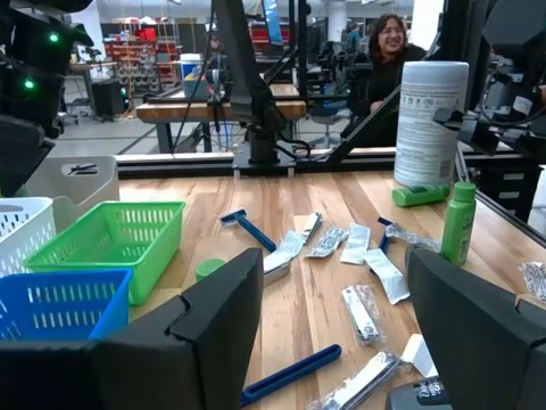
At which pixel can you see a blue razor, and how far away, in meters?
[248, 229], 0.511 meters

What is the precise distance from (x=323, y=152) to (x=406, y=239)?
367 mm

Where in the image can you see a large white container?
(431, 123)

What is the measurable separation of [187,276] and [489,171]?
2.104 ft

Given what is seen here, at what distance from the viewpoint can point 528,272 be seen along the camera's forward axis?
0.39 m

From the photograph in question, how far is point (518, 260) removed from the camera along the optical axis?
41.2 centimetres

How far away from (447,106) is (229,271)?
0.62 metres

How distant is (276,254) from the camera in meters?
0.46

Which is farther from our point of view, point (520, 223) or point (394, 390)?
point (520, 223)

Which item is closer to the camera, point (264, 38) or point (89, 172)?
point (89, 172)

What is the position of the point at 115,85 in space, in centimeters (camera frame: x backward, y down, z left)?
(-452.3, -140.0, 184.0)

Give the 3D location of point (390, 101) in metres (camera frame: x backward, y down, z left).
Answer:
(-0.703, -0.201, -0.230)

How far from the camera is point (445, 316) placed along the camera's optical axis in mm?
82

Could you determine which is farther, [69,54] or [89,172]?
[89,172]

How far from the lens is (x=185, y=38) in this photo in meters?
4.35

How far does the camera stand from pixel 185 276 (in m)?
0.43

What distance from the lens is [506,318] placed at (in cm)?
6.2

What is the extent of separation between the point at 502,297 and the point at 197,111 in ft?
5.45

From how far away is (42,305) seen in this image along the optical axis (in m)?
0.35
